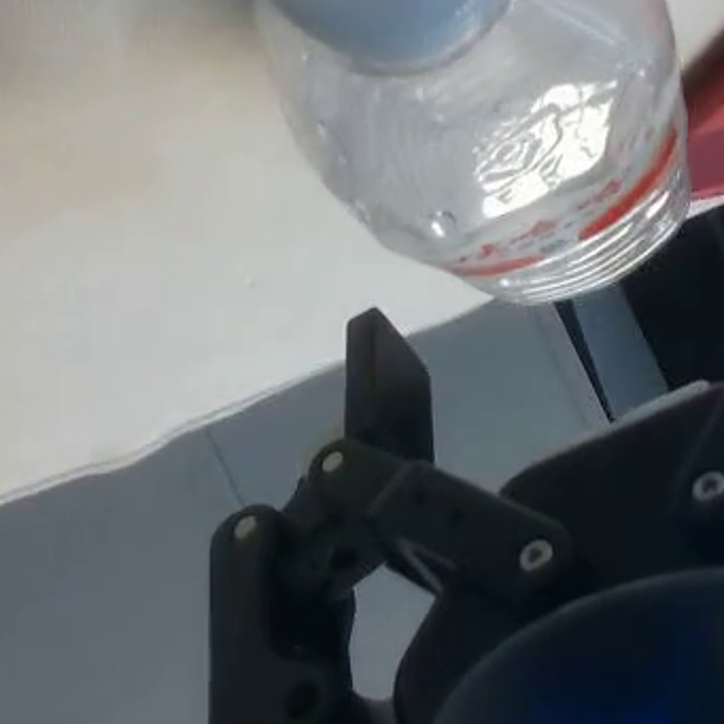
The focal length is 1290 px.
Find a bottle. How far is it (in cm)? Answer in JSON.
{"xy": [474, 64], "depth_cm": 17.4}
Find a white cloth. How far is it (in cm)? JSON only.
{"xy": [49, 238], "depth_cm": 30.7}
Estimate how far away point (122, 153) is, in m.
0.275
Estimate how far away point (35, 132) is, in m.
0.246
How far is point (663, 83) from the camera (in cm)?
20.5
